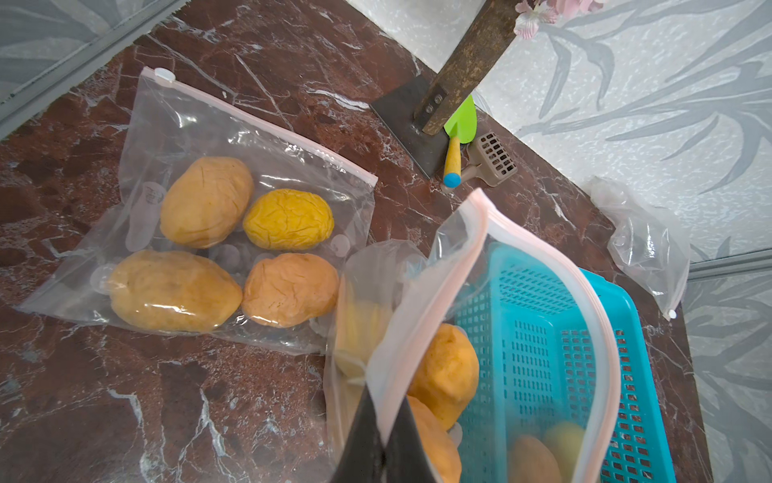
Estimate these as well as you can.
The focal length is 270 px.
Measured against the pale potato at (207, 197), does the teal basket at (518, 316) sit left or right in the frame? right
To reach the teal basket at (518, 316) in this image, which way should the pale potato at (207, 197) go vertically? down
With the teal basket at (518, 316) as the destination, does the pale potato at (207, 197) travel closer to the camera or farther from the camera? farther
